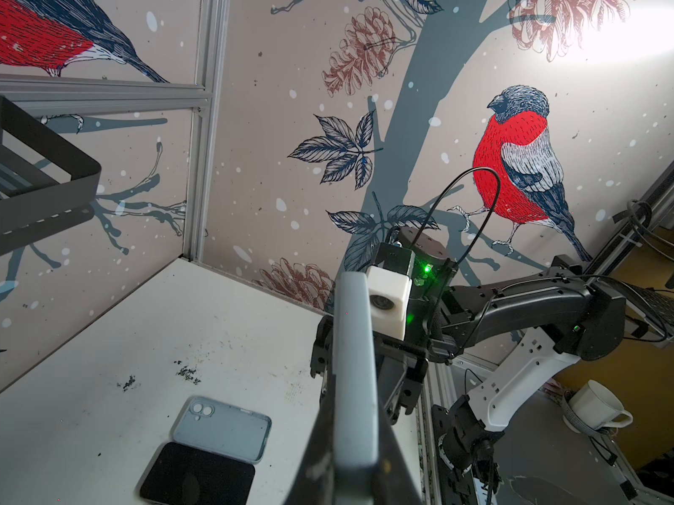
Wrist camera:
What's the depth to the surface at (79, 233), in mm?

about 523 mm

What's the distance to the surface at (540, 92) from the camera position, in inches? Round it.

about 21 in

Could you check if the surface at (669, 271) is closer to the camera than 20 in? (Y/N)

N

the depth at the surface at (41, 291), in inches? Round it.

about 19 in

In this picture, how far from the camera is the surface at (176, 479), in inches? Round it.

about 17 in

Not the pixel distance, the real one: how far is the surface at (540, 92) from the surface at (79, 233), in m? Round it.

about 0.89 m

